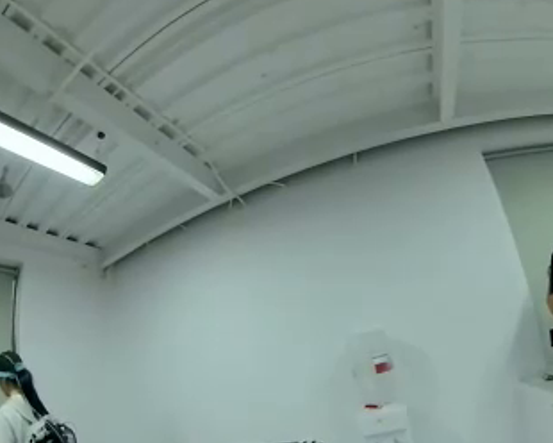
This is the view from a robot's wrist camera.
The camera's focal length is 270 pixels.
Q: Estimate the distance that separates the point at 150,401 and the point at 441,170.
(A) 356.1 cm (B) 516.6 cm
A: A
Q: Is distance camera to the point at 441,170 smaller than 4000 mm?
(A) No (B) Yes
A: B
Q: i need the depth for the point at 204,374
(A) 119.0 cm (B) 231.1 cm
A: B
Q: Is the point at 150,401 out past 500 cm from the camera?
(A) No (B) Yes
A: A
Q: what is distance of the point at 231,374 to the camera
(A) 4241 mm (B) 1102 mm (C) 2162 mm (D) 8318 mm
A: C
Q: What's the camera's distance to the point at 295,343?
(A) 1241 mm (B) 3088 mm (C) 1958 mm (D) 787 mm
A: C
